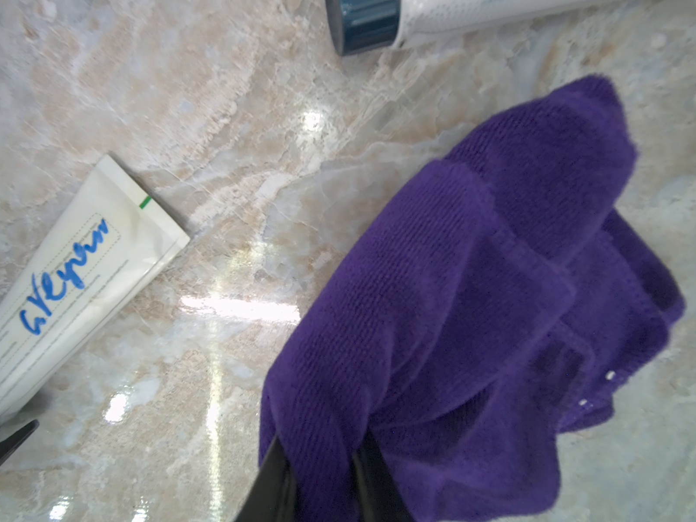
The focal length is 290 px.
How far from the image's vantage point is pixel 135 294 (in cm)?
14.4

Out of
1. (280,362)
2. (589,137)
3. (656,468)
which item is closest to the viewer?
(280,362)

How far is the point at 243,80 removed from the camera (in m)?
0.12

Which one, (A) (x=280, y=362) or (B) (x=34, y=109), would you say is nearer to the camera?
(A) (x=280, y=362)

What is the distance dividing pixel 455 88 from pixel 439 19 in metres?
0.03

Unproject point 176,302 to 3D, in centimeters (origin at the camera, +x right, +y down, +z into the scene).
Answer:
(-8.8, 2.0, 14.6)

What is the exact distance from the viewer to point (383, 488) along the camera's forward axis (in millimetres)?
66

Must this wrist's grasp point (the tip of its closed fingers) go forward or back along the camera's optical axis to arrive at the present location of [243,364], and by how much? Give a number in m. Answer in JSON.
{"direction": "forward", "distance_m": 0.064}

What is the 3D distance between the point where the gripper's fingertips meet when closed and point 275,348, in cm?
7.1

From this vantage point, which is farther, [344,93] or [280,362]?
[344,93]

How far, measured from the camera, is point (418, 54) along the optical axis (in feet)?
0.40

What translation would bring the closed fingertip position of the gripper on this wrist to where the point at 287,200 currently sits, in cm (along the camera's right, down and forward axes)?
(-2.4, -7.7, 4.0)

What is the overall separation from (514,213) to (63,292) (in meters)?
0.21

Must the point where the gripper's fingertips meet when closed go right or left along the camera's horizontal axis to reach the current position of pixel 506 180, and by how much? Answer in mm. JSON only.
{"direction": "right", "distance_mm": 60}

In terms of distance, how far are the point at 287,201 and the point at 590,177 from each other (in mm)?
116

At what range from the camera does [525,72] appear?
4.88 inches

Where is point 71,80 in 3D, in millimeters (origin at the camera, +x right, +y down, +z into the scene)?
(-117, -71, 117)

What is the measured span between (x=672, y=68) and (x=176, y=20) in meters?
0.20

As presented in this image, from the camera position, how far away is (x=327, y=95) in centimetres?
12.3

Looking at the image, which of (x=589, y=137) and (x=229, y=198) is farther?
(x=229, y=198)

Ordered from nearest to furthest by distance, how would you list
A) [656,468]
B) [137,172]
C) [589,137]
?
[589,137] < [137,172] < [656,468]

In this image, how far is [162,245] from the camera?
13.7 cm

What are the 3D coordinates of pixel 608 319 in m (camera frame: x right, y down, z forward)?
(0.121, 0.026, 0.143)

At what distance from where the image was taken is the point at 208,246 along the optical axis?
13.9cm

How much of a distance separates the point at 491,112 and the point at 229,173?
11.7cm

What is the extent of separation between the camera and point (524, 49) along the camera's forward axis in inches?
4.79
